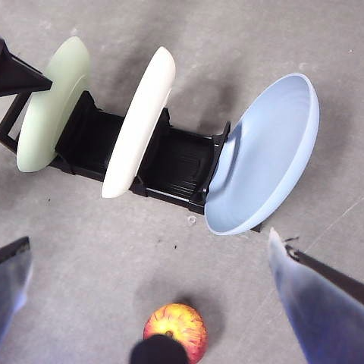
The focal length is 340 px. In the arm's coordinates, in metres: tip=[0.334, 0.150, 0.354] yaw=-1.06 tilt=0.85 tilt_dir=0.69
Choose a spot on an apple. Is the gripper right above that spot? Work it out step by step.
Apple: at (174, 327)
Going straight down, the gripper lands at: (201, 318)
Gap right in the picture ≈ 0.010 m, after correcting for the viewing angle (in raw pixels, the point is left of the landing spot)
Gap up in the picture ≈ -0.030 m
Picture right, in the arm's axes = (cos(yaw), sin(yaw)) = (cos(-1.06), sin(-1.06)) = (0.489, -0.872)
Picture up, in the arm's axes = (-sin(yaw), cos(yaw)) = (0.872, 0.489)
Move = gap right × picture right + gap up × picture up = 0.010 × (0.489, -0.872) + (-0.030) × (0.872, 0.489) = (-0.021, -0.023) m
New position = tip + move = (0.334, 0.150) + (-0.021, -0.023) = (0.313, 0.127) m
Distance to move = √((-0.021)² + (-0.023)²) = 0.031 m
Lined up (within 0.02 m)? 0.031 ≥ 0.02, so no
